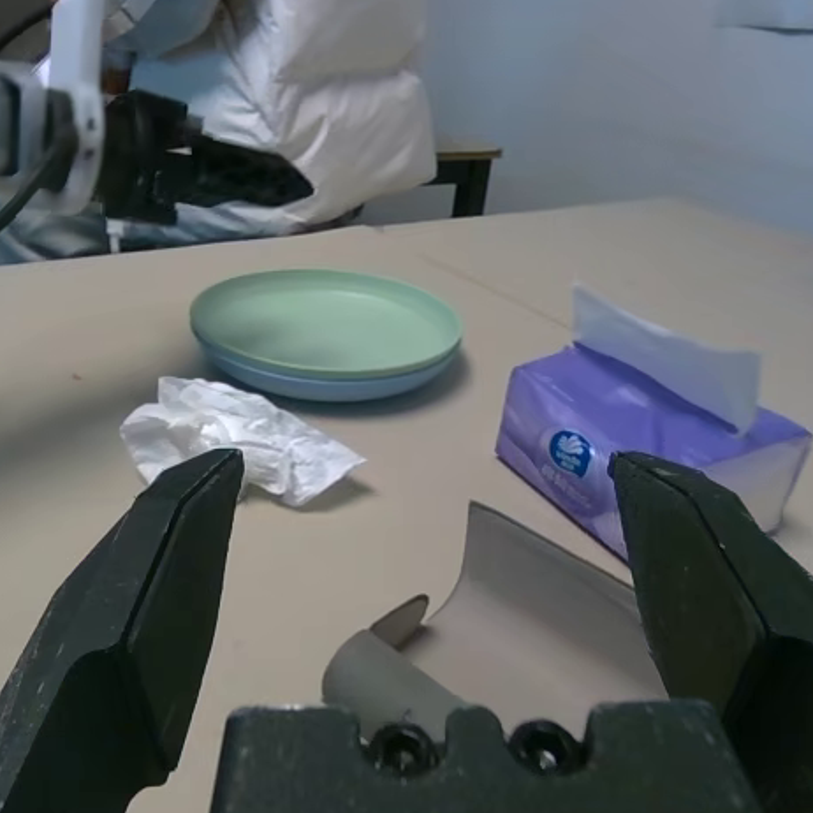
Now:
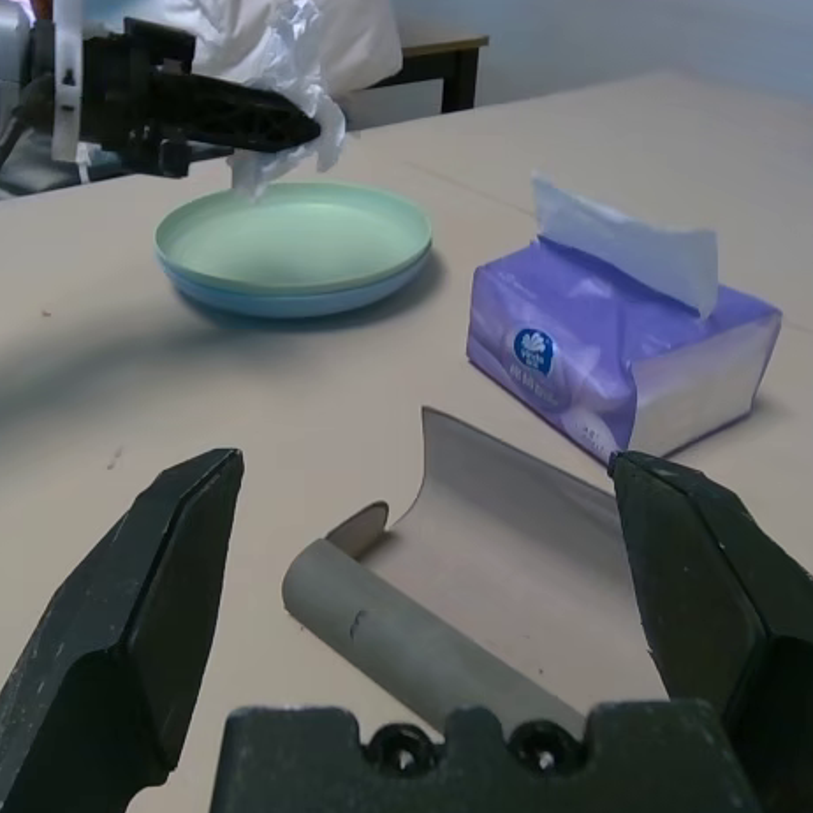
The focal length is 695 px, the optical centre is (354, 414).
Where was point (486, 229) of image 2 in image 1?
[509, 330]
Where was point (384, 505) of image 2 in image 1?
[425, 599]
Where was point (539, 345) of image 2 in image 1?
[576, 448]
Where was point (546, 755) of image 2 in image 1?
on the gripper
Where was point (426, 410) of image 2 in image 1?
[472, 505]
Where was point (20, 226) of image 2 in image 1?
[54, 288]
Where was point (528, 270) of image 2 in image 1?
[565, 373]
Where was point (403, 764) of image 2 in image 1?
on the gripper
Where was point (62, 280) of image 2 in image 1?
[95, 344]
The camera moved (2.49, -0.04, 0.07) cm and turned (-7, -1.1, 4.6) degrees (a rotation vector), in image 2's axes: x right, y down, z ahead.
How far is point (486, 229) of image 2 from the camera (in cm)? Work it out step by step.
In image 1: (509, 330)
Lens distortion: small
Without the rotation = (509, 330) rotated by (7, 1.1, -4.6) degrees = (516, 228)
Disparity in x = 516 − 486 = 30 px
Pixels from centre = 516 − 354 = 162 px
Depth = (focal length × move right − pixels from centre × move ahead) / disparity = (695 × 2.49 − 162 × 0.07) / 30 = (1730.55 − 11.34) / 30 = 1719.21 / 30 = 57.3 cm
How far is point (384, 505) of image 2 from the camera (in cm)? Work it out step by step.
In image 1: (425, 599)
Lens distortion: small
Without the rotation = (425, 599) rotated by (7, 1.1, -4.6) degrees = (448, 504)
Disparity in x = 448 − 384 = 64 px
Pixels from centre = 448 − 354 = 94 px
Depth = (focal length × move right − pixels from centre × move ahead) / disparity = (695 × 2.49 − 94 × 0.07) / 64 = (1730.55 − 6.58) / 64 = 1723.97 / 64 = 26.9 cm
